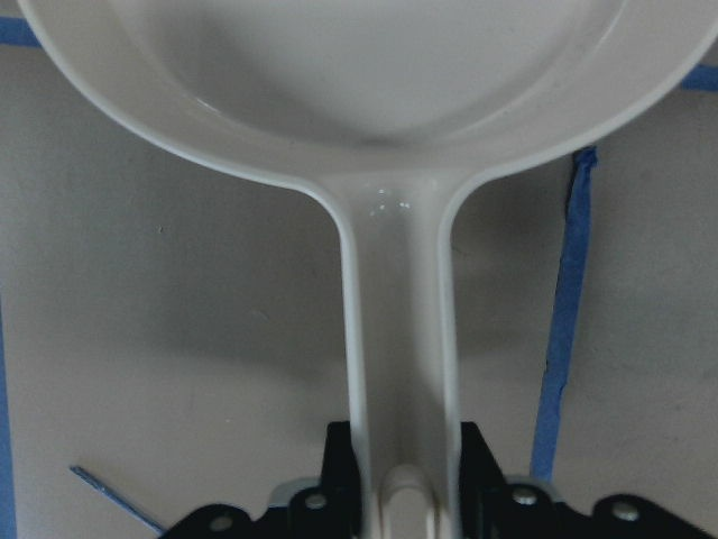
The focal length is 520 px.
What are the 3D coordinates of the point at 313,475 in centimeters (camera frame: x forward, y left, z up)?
(22.7, 2.1, -8.9)

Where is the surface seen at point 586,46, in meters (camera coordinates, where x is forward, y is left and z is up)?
(0.176, -0.076, 0.076)

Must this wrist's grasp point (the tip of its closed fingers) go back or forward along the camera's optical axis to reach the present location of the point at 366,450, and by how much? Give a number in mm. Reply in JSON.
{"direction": "back", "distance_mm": 23}

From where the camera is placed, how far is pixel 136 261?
0.21 metres

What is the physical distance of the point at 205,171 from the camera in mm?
204

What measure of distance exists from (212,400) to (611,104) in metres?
0.18

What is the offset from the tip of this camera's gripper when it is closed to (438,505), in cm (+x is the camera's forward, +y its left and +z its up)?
(-2.4, -0.7, -0.4)

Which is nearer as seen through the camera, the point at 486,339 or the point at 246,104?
the point at 246,104

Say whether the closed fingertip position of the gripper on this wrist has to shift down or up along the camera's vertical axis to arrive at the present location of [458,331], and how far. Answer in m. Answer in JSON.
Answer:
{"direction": "up", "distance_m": 0.033}

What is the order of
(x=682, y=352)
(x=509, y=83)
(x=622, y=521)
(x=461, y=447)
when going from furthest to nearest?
(x=682, y=352), (x=509, y=83), (x=461, y=447), (x=622, y=521)

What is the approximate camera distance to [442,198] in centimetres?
14.3

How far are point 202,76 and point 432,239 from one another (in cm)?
10.8

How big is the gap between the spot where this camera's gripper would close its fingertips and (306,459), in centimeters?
7.9

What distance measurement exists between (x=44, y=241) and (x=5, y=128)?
46 mm

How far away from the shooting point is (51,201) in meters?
0.21

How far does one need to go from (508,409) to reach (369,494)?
104 millimetres

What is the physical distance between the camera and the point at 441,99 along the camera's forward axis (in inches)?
7.53

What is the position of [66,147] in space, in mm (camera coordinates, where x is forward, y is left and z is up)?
(203, 116, 48)

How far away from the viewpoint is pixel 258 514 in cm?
23.0

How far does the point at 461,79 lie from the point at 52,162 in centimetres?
16.1

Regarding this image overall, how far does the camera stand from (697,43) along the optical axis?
0.14 meters

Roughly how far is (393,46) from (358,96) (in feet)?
0.07

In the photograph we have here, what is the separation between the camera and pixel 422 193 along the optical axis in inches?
5.69

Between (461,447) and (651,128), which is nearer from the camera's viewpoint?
(461,447)

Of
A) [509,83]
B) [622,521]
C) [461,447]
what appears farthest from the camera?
[509,83]

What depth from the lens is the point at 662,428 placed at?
220 millimetres
